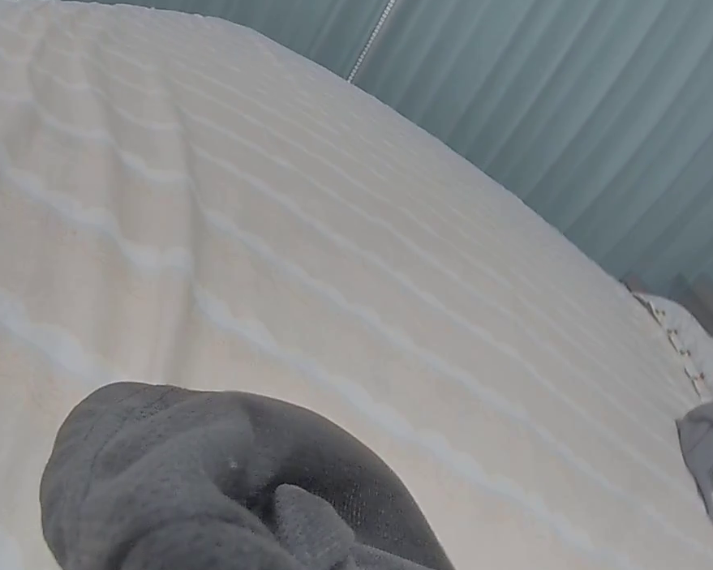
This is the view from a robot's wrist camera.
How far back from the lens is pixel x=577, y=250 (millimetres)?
1225 mm
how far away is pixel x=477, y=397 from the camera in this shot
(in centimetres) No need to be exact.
29 cm
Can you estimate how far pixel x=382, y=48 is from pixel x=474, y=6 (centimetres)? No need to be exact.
35 cm
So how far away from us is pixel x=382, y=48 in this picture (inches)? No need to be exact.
57 in
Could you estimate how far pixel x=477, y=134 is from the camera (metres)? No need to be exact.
1.53 m
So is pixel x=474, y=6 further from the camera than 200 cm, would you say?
nope
